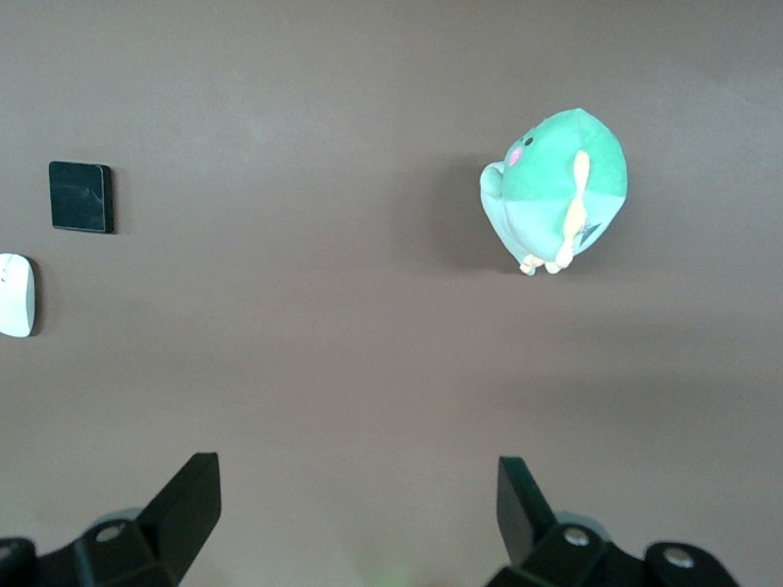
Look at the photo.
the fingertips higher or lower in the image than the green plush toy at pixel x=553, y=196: lower
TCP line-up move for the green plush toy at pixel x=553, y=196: 142 mm right / 114 mm up
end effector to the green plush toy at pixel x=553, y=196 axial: 233 mm
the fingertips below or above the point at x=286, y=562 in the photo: above
